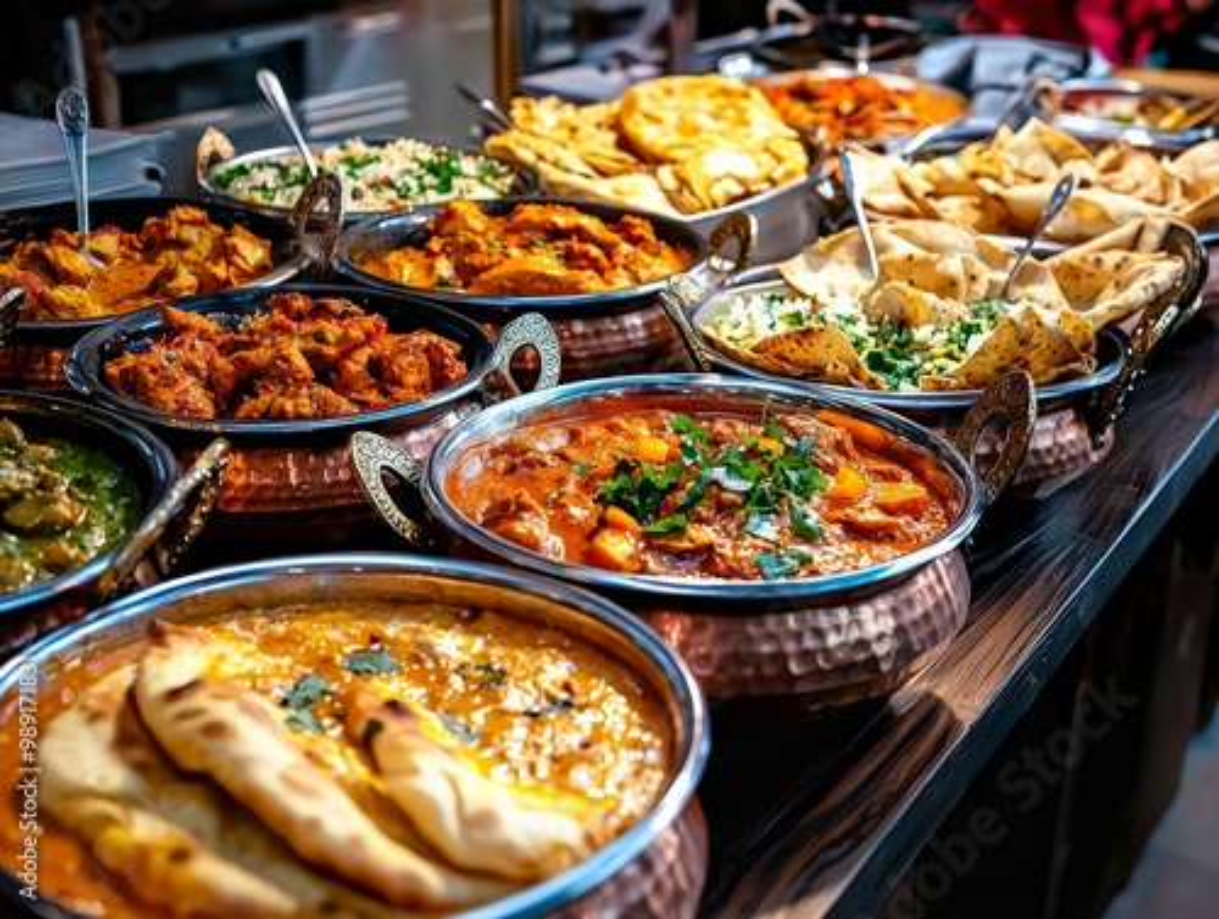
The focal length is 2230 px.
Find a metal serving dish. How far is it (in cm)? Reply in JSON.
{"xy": [752, 613], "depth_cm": 102.3}
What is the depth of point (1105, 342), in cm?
144.8
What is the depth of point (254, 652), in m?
0.95
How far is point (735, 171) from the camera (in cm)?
174.8
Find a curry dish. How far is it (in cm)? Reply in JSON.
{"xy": [703, 493], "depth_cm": 112.0}
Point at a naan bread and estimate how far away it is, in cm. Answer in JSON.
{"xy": [281, 776], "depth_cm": 86.1}
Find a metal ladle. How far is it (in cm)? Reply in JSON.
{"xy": [76, 159], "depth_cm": 146.0}
